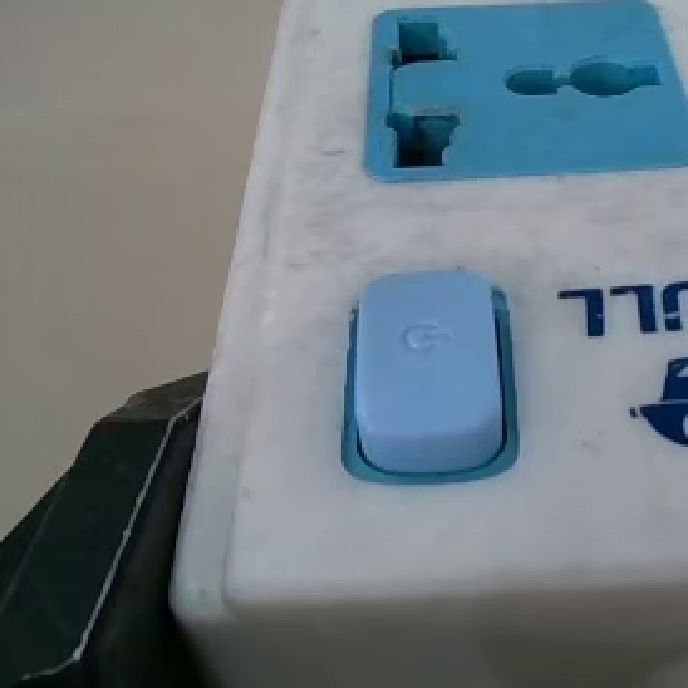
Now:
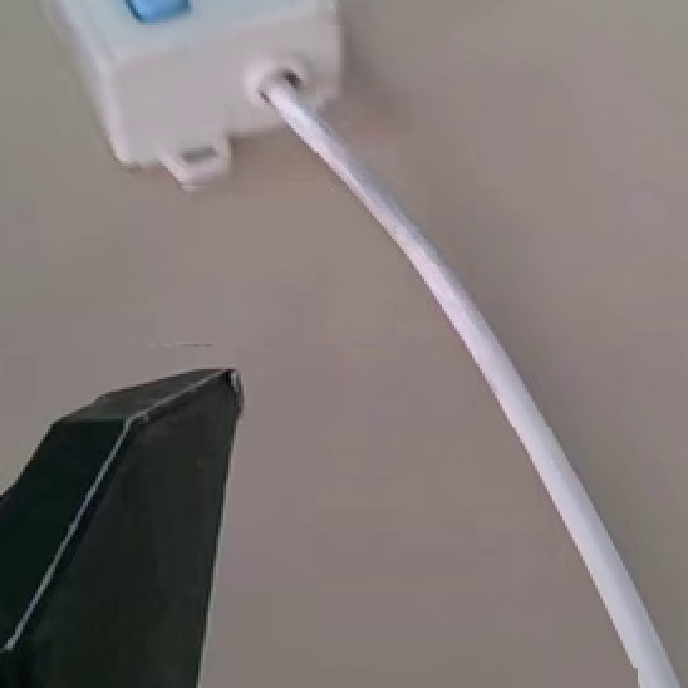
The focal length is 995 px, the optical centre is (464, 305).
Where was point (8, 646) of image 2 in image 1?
on the gripper
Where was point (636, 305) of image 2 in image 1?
out of view
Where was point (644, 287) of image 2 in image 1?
out of view
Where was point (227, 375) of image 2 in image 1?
on the gripper
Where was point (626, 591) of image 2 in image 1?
out of view
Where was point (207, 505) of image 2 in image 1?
on the gripper
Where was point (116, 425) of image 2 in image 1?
on the gripper
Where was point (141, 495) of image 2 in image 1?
on the gripper
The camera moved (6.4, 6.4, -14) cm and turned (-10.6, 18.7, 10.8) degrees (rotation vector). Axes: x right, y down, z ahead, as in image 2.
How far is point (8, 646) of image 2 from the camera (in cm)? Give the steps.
In image 1: it moves with the camera, so can't triangulate
Estimated depth ≈ 5.8 cm
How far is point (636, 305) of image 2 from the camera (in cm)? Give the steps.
In image 1: out of view, so can't triangulate
Estimated depth ≈ 23.9 cm
